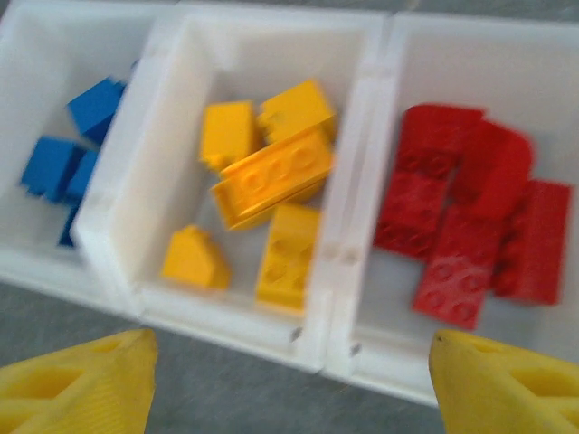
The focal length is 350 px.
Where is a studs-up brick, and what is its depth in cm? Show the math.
Location: (412, 203)
Edges: (400, 252), (421, 174)
Apparent size = sqrt((421 - 400)**2 + (252 - 174)**2) = 81 px
Real size ~ 4.8 cm
Distance from the camera = focal length * real size / apparent size = 350 * 4.8 / 81 = 20.7 cm
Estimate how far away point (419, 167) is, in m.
0.212
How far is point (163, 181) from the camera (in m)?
0.205
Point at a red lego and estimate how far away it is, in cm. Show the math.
Location: (529, 267)
Edges: (524, 301), (540, 179)
Apparent size = sqrt((540 - 524)**2 + (301 - 179)**2) = 123 px
Real size ~ 6.4 cm
Distance from the camera = focal length * real size / apparent size = 350 * 6.4 / 123 = 18.2 cm
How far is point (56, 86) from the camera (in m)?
0.255
